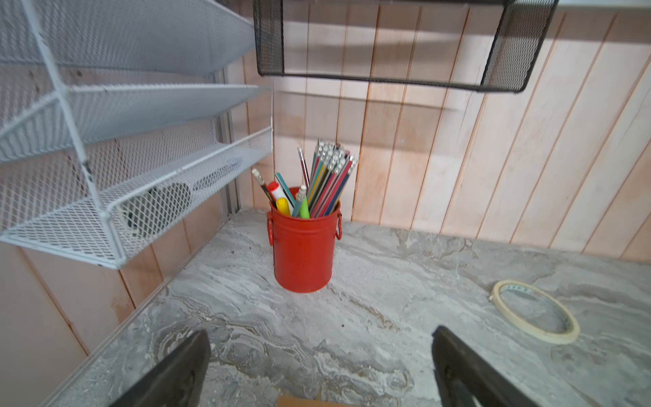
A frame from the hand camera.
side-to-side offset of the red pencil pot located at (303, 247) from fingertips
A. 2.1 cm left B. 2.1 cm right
A

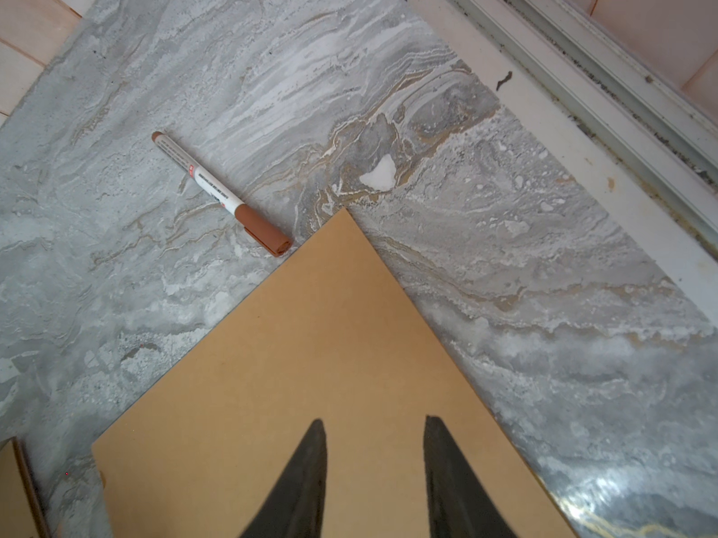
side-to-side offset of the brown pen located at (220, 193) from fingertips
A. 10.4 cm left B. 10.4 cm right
A

